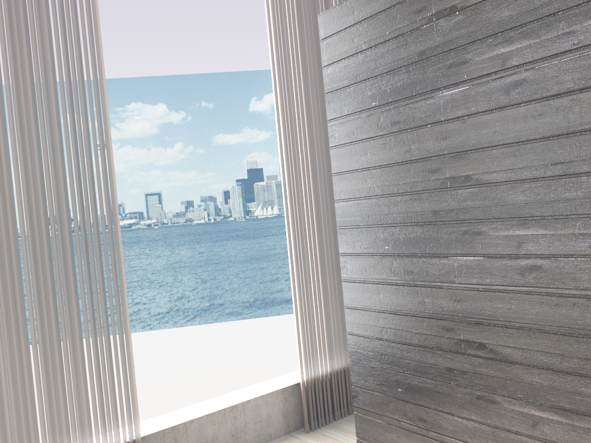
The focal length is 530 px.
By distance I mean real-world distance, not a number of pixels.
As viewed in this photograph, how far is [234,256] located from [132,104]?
10.6 meters

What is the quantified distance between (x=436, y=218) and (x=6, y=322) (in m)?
1.72

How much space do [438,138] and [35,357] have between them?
1.80m

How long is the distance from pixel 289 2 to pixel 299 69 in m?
0.37

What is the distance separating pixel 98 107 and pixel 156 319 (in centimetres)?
3013

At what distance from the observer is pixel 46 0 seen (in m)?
2.22

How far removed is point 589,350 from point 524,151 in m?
0.66

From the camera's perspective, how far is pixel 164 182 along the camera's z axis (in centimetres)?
3089

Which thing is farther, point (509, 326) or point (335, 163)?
point (335, 163)

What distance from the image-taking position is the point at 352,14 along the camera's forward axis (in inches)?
91.7

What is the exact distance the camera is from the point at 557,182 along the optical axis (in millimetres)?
1696

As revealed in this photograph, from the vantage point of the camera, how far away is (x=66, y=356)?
2.19 meters

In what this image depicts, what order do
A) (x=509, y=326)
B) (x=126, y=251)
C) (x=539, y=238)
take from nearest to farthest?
(x=539, y=238), (x=509, y=326), (x=126, y=251)

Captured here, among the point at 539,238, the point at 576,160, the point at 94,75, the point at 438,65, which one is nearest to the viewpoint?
the point at 576,160

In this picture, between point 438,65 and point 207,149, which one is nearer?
point 438,65

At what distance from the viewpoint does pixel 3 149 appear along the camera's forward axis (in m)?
2.08

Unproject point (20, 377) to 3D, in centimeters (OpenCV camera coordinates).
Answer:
(-108, 62, 209)

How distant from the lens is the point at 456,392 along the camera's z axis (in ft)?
6.78

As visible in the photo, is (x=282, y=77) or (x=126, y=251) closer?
(x=282, y=77)

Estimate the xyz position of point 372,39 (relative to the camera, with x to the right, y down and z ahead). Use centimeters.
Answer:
(33, -77, 225)

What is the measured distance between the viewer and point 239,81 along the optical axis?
3147 centimetres

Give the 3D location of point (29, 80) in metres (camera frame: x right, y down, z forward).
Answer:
(-1.08, -0.57, 2.14)

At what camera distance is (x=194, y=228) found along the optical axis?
1227 inches
